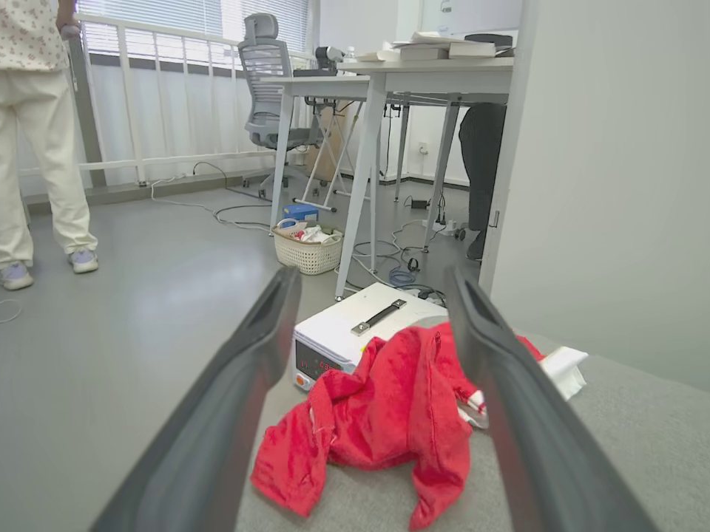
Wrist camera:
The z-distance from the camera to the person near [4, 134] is 110.2cm.
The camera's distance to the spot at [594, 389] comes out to 38.7cm.
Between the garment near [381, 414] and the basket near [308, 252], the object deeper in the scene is the basket.
